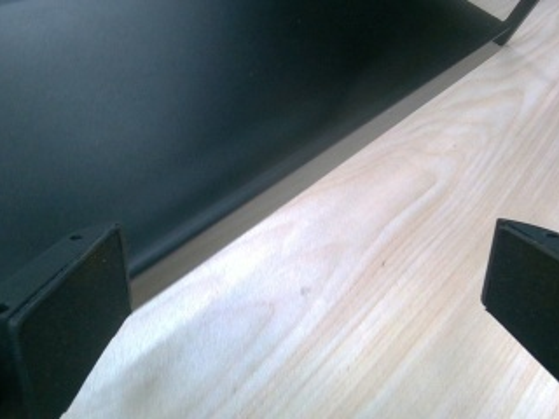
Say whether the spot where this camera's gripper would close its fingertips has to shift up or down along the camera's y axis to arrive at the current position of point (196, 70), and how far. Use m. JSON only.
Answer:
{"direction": "up", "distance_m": 0.085}

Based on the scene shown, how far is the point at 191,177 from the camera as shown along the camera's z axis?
0.571 feet

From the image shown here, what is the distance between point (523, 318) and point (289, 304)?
0.091 metres

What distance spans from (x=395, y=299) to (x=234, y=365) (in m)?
0.077

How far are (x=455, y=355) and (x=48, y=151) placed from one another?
19.9 cm

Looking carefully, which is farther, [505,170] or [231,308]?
[505,170]

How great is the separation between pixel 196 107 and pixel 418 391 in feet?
0.544

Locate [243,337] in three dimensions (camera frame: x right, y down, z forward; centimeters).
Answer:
(-1.4, 5.1, 14.9)

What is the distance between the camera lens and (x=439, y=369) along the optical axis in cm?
15.7

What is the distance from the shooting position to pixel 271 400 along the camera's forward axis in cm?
13.9

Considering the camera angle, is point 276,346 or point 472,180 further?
point 472,180

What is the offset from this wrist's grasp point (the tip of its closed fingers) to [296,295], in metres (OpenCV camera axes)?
(0.001, 0.030, 0.049)

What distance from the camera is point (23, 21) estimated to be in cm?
20.3

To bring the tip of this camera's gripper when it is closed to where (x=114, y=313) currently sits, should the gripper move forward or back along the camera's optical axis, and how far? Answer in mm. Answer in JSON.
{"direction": "back", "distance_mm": 30}

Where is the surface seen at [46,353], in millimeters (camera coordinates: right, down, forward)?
(-38, 23, 60)

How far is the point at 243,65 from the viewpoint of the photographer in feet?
0.718

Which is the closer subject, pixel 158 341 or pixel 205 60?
pixel 158 341

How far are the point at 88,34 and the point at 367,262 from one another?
195 millimetres

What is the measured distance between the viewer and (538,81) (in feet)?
0.946

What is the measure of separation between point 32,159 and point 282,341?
13.3 cm

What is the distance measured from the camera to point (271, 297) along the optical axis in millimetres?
160

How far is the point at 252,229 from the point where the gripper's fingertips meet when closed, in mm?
65

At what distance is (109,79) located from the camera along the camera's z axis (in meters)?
0.195

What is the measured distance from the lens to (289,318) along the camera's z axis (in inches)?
6.19

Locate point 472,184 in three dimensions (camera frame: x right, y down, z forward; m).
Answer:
(0.110, -0.014, 0.219)
